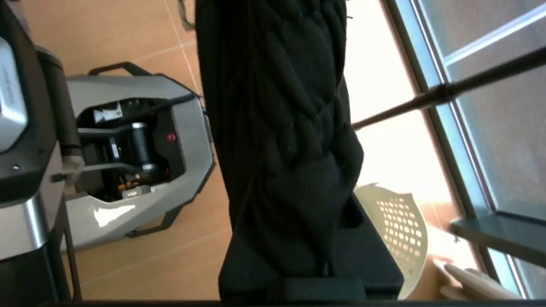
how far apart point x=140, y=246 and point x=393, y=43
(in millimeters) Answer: about 1393mm
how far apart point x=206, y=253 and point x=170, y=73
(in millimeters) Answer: about 740mm
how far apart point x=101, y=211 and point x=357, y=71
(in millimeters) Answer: about 1156mm
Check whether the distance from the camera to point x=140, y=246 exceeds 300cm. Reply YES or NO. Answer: NO
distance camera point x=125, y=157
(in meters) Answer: about 0.898m
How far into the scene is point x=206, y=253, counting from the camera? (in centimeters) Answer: about 104.7cm
